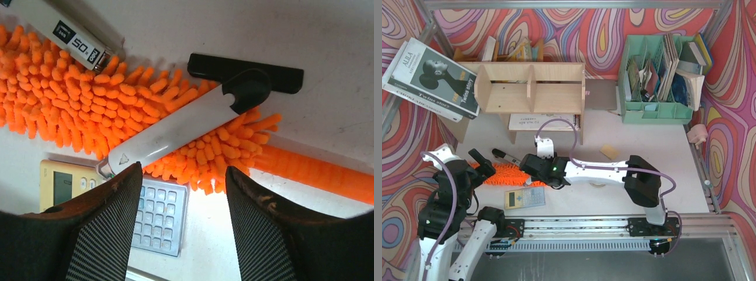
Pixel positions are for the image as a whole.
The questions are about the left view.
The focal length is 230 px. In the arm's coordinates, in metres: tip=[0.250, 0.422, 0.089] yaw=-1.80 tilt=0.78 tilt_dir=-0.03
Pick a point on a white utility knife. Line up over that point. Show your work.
White utility knife: at (175, 126)
Spot straight below the gripper: (194, 158)
Error right in the image ~ -0.014 m
Error up in the image ~ 0.026 m
Image right, in the arm's axes = (cos(yaw), sin(yaw)) = (cos(-1.80), sin(-1.80)) = (-0.227, -0.974)
Image up, in the arm's axes = (-sin(yaw), cos(yaw)) = (0.974, -0.227)
Move = error right * image right + error up * image up = -0.014 * (-0.227, -0.974) + 0.026 * (0.974, -0.227) = (0.029, 0.008) m
New position = tip + move = (0.250, 0.422) + (0.029, 0.008) = (0.279, 0.430) m
Length of the move = sqrt(0.029**2 + 0.008**2) = 0.030 m
Lined up to begin with (within 0.02 m)? 0.030 >= 0.02, so no
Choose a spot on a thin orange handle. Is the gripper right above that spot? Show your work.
Thin orange handle: at (327, 169)
Spot straight below the gripper: (194, 158)
Error right in the image ~ 0.108 m
Error up in the image ~ -0.009 m
Image right, in the arm's axes = (cos(yaw), sin(yaw)) = (cos(-1.80), sin(-1.80)) = (-0.227, -0.974)
Image up, in the arm's axes = (-sin(yaw), cos(yaw)) = (0.974, -0.227)
Move = error right * image right + error up * image up = 0.108 * (-0.227, -0.974) + (-0.009) * (0.974, -0.227) = (-0.033, -0.103) m
New position = tip + move = (0.250, 0.422) + (-0.033, -0.103) = (0.217, 0.319) m
Length of the move = sqrt((-0.033)**2 + (-0.103)**2) = 0.108 m
Lined up (within 0.02 m)? 0.108 >= 0.02, so no
